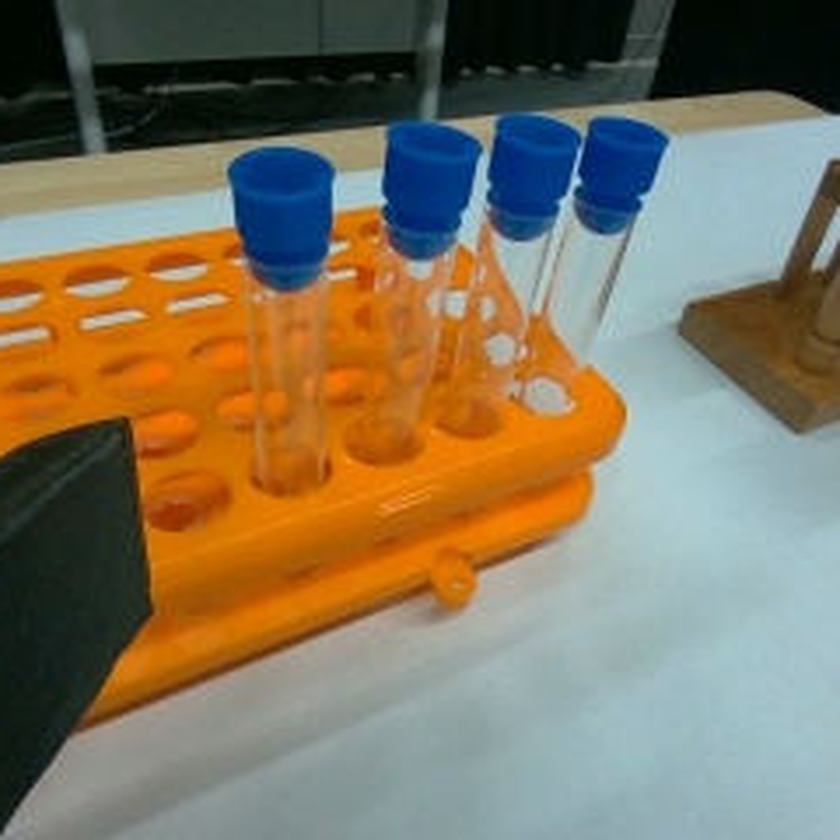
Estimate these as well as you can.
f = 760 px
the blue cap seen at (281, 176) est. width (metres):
0.015
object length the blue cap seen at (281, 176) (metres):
0.022
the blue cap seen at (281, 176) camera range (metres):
0.122
